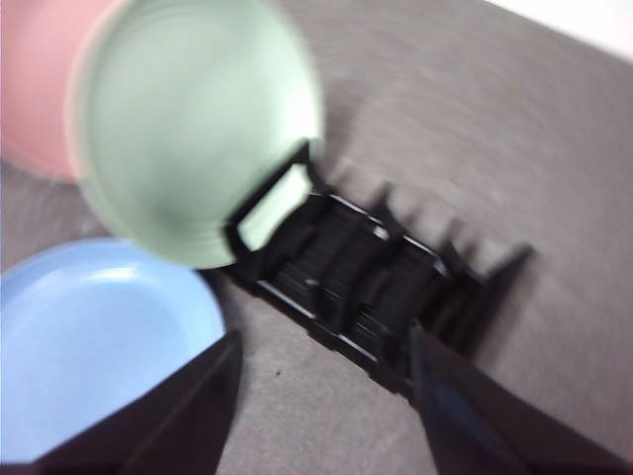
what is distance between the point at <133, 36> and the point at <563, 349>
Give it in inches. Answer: 14.9 in
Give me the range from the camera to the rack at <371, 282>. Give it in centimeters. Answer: 35.5 cm
